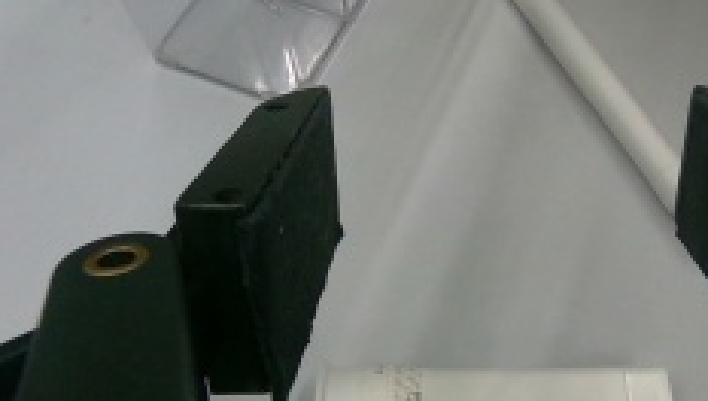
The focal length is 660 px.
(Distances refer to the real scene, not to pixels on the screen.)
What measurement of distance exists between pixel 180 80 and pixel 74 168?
4.5 cm

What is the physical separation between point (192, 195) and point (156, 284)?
11mm

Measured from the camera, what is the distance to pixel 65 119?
0.240 m

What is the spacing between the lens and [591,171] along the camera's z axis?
20.9 centimetres

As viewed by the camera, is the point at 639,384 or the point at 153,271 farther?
the point at 639,384

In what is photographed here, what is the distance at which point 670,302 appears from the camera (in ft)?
0.612

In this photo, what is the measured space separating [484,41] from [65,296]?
0.194 m

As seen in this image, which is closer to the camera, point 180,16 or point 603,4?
point 180,16

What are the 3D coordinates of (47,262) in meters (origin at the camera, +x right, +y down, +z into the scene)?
(-0.090, 0.018, 0.216)

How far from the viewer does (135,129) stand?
23.5 cm

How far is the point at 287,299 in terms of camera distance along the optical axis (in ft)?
0.288

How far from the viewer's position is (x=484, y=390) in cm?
16.2

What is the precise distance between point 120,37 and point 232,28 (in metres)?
0.068

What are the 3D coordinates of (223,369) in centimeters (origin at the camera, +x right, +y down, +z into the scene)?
(-1.5, 2.0, 8.5)

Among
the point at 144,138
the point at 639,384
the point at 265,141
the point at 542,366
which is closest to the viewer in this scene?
the point at 265,141

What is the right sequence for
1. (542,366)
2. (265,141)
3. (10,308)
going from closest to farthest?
(265,141), (542,366), (10,308)

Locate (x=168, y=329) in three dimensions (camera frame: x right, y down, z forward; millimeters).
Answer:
(-17, 12, 68)

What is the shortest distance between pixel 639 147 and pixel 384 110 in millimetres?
87

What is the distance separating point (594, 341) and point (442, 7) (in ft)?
0.446

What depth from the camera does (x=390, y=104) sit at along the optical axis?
0.753ft

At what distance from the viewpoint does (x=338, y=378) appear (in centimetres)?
16.7

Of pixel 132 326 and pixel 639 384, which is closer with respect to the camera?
pixel 132 326

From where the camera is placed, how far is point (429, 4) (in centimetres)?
24.9
